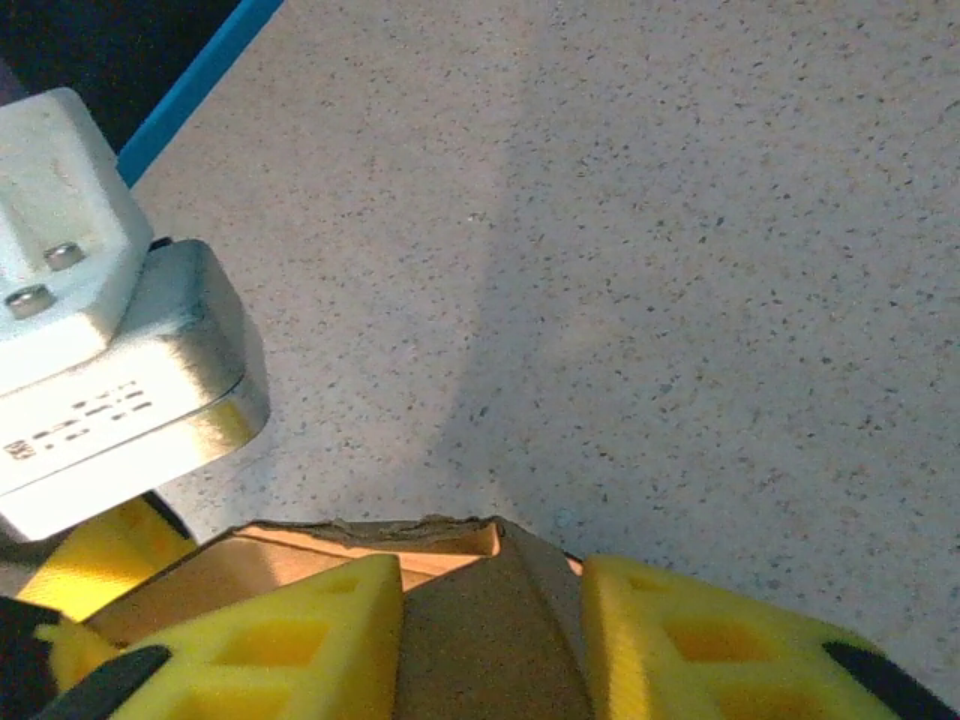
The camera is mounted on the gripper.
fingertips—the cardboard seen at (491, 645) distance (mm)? 9
